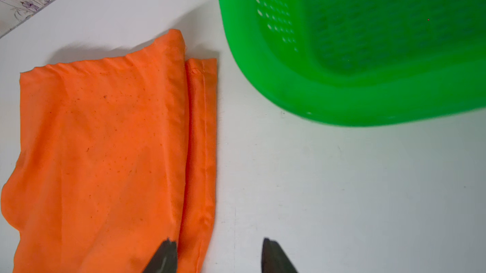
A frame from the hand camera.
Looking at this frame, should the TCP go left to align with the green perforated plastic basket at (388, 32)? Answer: No.
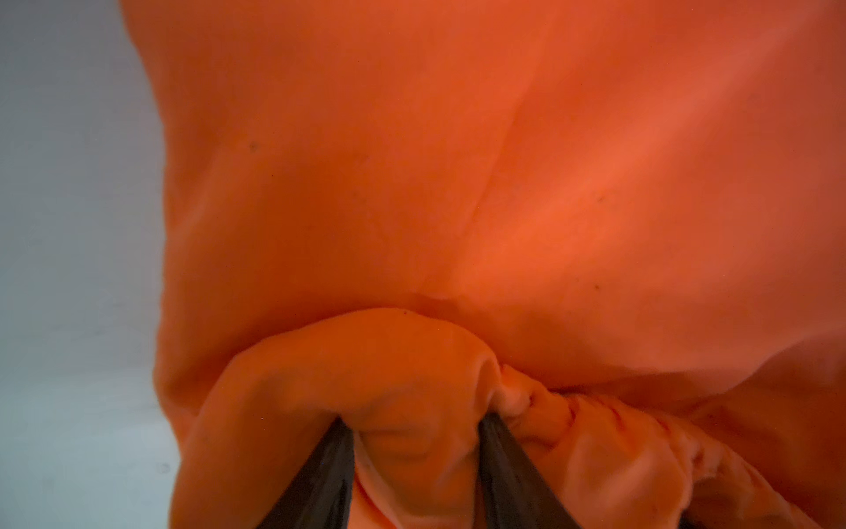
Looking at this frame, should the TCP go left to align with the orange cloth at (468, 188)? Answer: No.
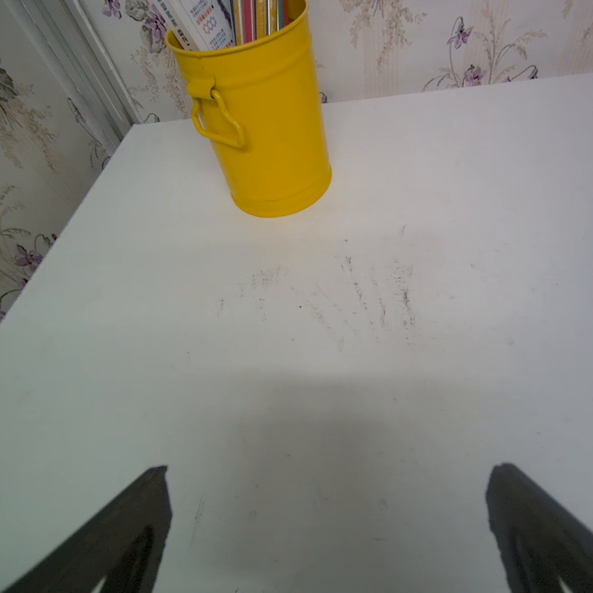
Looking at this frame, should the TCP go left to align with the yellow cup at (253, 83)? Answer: Yes.
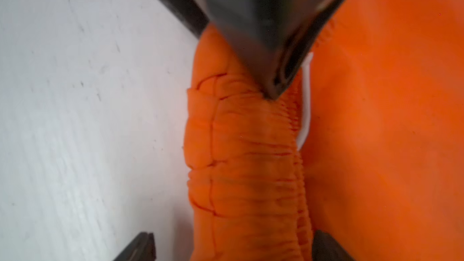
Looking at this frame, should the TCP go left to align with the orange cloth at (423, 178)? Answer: No.
